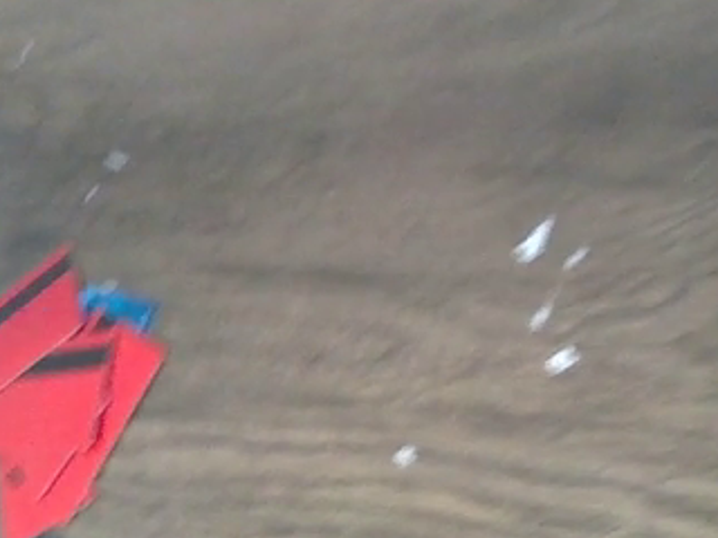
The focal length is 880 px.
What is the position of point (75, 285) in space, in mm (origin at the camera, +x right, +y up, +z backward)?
(-135, -8, -423)

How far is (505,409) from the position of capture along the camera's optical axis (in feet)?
0.944

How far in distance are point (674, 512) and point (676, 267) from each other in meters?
0.077

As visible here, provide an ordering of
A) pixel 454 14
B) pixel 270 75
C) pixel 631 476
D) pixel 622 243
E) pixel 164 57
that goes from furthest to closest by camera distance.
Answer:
pixel 164 57 → pixel 270 75 → pixel 454 14 → pixel 622 243 → pixel 631 476

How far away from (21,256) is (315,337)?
19.7 cm

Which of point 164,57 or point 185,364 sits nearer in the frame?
point 185,364

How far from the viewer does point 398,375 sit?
314 mm

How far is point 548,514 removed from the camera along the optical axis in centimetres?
26.7

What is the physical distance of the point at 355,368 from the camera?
0.325 m

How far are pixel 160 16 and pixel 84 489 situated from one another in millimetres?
248

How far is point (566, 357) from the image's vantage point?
0.931ft

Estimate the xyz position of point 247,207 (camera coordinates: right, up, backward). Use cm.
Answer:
(-4.8, 2.7, -38.5)

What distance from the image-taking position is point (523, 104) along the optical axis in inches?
12.99

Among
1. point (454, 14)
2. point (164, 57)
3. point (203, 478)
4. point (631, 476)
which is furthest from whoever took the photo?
point (164, 57)

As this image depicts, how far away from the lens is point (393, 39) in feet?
1.238

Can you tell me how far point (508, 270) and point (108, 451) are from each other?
0.188 m

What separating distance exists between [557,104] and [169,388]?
0.639ft

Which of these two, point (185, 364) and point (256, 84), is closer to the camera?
point (185, 364)

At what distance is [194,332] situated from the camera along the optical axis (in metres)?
0.374

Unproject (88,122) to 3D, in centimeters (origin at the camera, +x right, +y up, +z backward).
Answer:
(-14.2, 7.7, -46.9)

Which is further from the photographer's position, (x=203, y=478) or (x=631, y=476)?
(x=203, y=478)

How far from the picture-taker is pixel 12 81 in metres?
0.524

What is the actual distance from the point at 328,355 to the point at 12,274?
0.208 meters
